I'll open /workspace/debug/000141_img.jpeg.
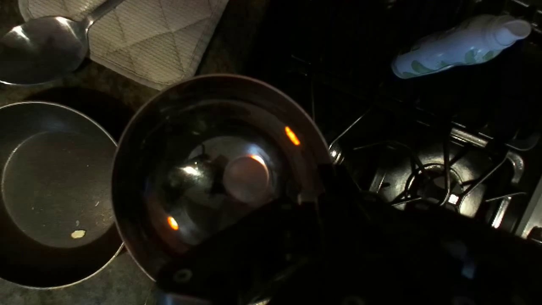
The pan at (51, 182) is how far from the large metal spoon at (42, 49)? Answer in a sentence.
distance from the large metal spoon at (42, 49) to the pan at (51, 182) is roughly 0.155 m

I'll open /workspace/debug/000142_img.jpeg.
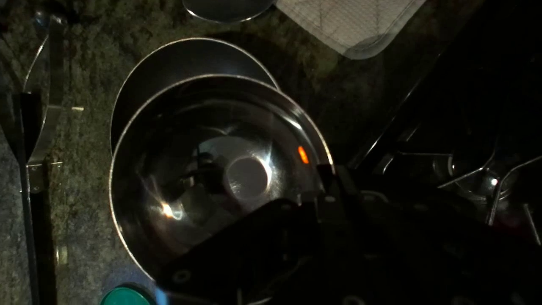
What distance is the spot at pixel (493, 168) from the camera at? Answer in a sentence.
The distance from the camera to the spot at pixel (493, 168) is 0.389 m.

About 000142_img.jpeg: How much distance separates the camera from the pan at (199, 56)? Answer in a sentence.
The camera is separated from the pan at (199, 56) by 0.345 m.

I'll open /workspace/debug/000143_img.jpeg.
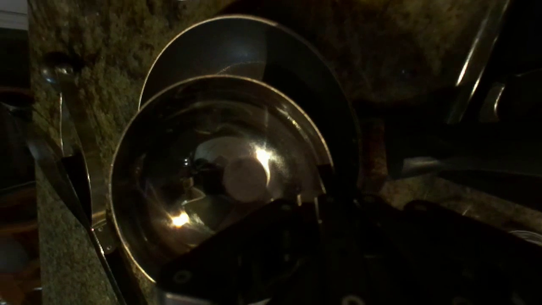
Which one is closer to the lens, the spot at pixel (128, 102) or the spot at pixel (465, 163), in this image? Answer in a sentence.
In the comparison between the spot at pixel (128, 102) and the spot at pixel (465, 163), the closer to the camera is the spot at pixel (465, 163).

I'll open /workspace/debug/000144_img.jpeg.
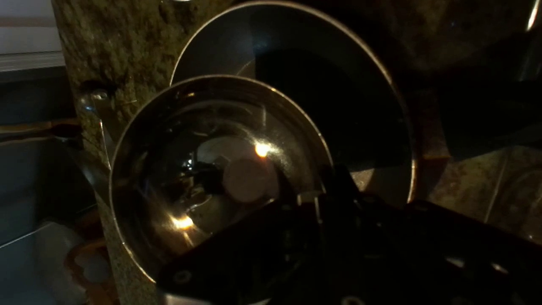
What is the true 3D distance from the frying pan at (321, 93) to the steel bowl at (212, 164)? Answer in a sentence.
The steel bowl at (212, 164) lies at a distance from the frying pan at (321, 93) of about 0.097 m.

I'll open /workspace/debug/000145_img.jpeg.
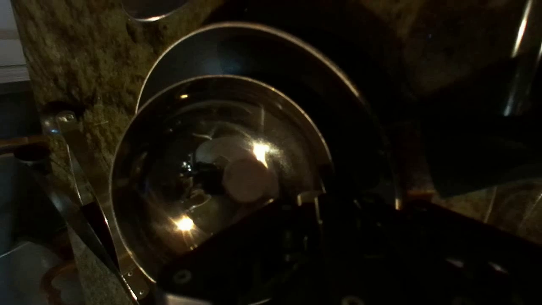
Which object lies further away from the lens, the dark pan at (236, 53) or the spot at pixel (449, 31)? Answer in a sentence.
Checking the dark pan at (236, 53) against the spot at pixel (449, 31), the farther from the camera turns out to be the dark pan at (236, 53).

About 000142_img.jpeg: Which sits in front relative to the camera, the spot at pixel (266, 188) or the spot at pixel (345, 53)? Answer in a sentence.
Comparing the spot at pixel (266, 188) and the spot at pixel (345, 53), the smaller distance from the camera belongs to the spot at pixel (266, 188).

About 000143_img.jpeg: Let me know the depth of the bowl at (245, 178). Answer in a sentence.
The range from the camera to the bowl at (245, 178) is 0.220 m.

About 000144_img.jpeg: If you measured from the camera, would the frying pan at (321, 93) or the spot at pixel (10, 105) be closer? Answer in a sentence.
Between the spot at pixel (10, 105) and the frying pan at (321, 93), the nearer to the camera turns out to be the frying pan at (321, 93).

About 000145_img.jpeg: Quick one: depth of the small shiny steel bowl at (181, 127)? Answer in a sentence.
The small shiny steel bowl at (181, 127) has a depth from the camera of 0.200 m.

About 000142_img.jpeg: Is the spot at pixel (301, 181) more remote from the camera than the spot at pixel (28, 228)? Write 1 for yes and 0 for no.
0

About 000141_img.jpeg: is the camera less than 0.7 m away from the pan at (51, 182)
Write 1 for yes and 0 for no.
1

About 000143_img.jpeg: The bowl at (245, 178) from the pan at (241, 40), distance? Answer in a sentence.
The distance of the bowl at (245, 178) from the pan at (241, 40) is about 0.121 m.

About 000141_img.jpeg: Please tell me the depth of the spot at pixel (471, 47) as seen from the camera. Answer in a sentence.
Relative to the camera, the spot at pixel (471, 47) sits at a depth of 0.338 m.

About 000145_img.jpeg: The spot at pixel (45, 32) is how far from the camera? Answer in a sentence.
In camera coordinates, the spot at pixel (45, 32) has a depth of 0.340 m.

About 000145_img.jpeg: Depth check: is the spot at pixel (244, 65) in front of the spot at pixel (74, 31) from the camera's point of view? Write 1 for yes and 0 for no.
1

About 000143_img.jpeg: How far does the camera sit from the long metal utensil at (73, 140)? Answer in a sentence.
From where the picture was taken, the long metal utensil at (73, 140) is about 0.369 m away.

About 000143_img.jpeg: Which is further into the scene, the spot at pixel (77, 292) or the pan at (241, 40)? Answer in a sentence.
Checking the spot at pixel (77, 292) against the pan at (241, 40), the farther from the camera turns out to be the spot at pixel (77, 292).

